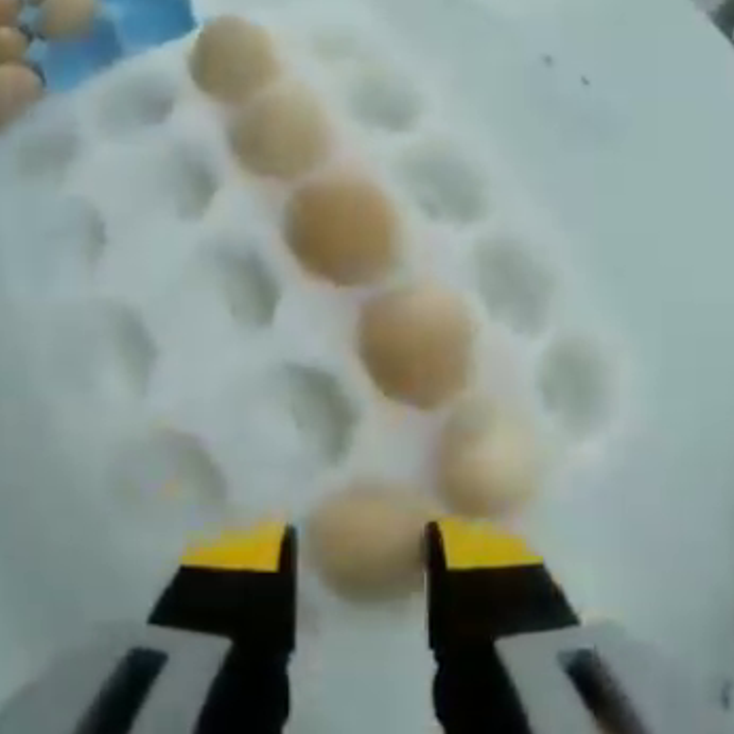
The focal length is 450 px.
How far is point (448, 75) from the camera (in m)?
0.247
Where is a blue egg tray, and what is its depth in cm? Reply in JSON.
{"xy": [147, 9], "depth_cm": 19.9}
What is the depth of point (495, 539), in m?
0.093
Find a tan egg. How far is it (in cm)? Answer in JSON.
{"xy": [414, 331], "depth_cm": 14.8}
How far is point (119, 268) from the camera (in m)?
0.153
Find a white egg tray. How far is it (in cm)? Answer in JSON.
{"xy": [217, 397], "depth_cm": 15.0}
